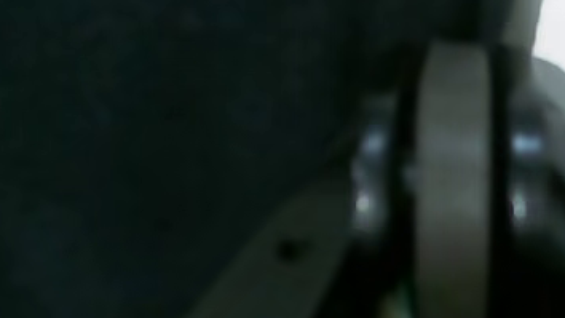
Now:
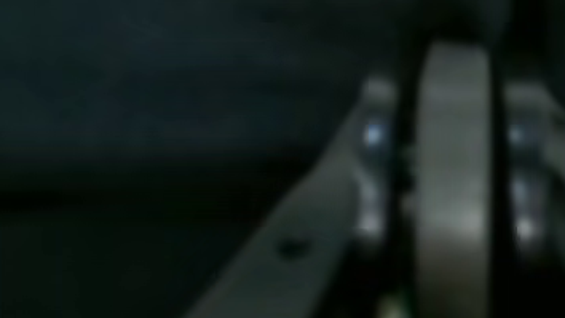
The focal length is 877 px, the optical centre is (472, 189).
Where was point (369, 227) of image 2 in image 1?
on the gripper
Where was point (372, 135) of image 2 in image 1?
on the gripper
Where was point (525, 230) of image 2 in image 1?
moved
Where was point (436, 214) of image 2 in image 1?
moved
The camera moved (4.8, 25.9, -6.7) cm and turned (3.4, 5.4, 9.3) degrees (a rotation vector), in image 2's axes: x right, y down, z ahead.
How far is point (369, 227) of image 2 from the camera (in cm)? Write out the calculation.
Same point in image 1: it moves with the camera, so can't triangulate
Estimated depth: about 9.2 cm
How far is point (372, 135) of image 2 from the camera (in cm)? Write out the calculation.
Same point in image 1: it moves with the camera, so can't triangulate
Estimated depth: about 10.3 cm
